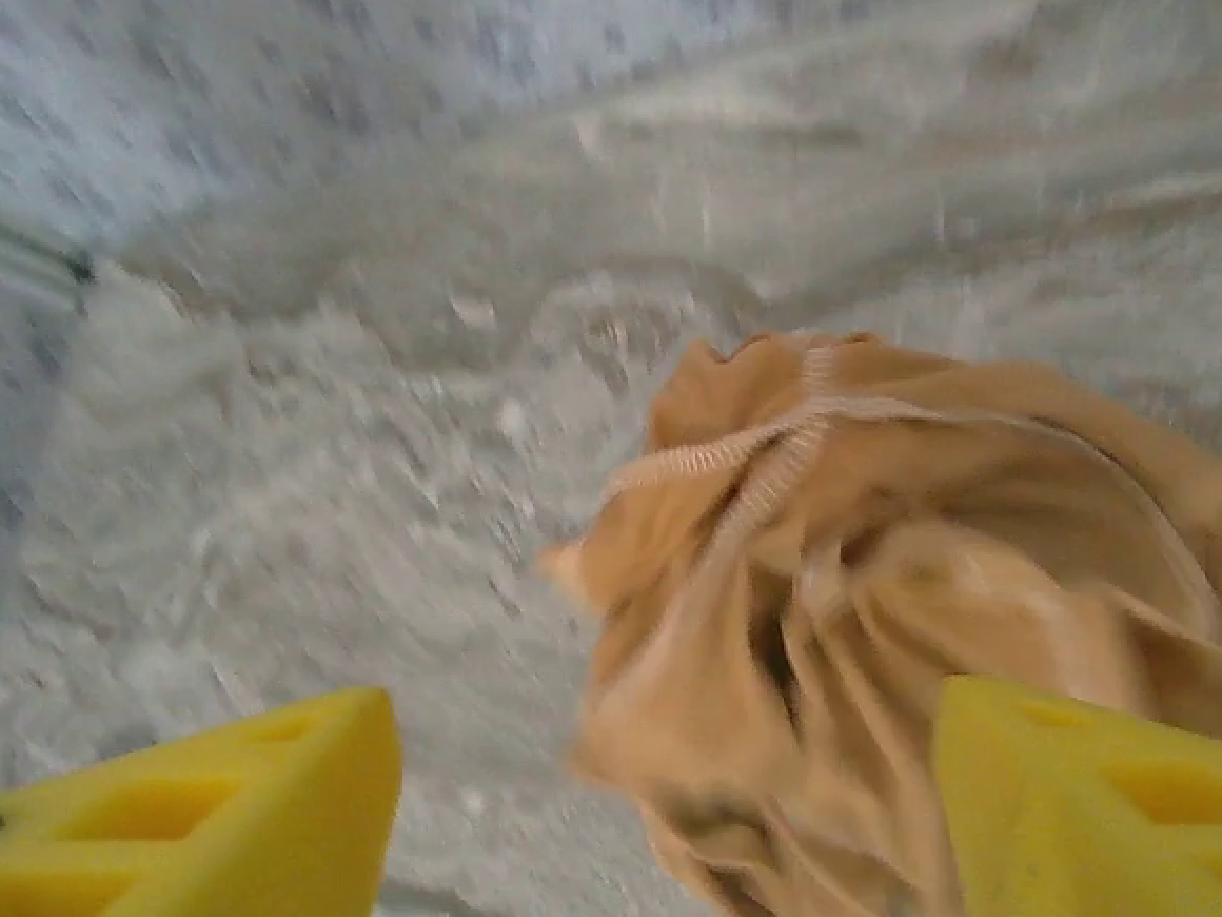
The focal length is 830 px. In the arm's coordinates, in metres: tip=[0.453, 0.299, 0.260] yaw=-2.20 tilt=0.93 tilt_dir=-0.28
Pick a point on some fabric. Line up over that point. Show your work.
Fabric: at (755, 700)
Where the gripper would land: (944, 749)
Offset right in the image ≈ -0.032 m
Offset up in the image ≈ 0.011 m
Image right, in the arm's axes = (cos(yaw), sin(yaw)) = (cos(-2.20), sin(-2.20)) = (-0.589, -0.808)
Image up, in the arm's axes = (-sin(yaw), cos(yaw)) = (0.808, -0.589)
Move = offset right × image right + offset up × image up = -0.032 × (-0.589, -0.808) + 0.011 × (0.808, -0.589) = (0.028, 0.019) m
Goal = tip + move = (0.453, 0.299) + (0.028, 0.019) = (0.481, 0.318) m
Length of the move = √(0.028² + 0.019²) = 0.034 m
Lined up before moving (within 0.02 m)? 0.034 ≥ 0.02, so no
